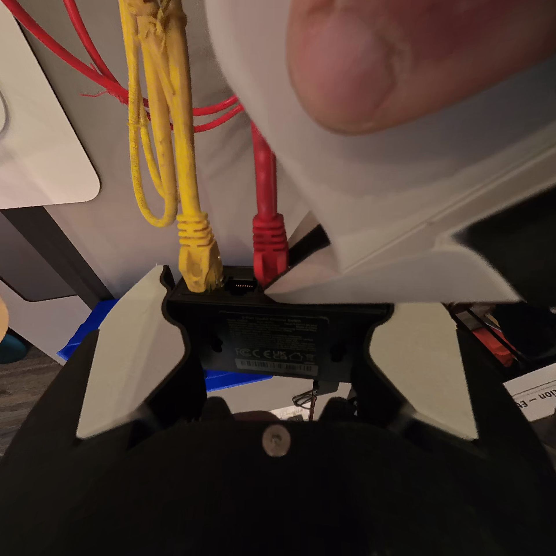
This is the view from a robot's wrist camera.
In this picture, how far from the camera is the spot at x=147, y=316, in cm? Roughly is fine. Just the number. 9
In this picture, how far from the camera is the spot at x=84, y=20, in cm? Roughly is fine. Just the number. 20
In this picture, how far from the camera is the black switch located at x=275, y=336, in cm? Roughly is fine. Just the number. 10
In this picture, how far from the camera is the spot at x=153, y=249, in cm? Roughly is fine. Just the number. 35
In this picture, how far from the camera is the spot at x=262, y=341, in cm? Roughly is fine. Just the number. 10
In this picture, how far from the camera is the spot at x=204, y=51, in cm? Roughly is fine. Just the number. 23
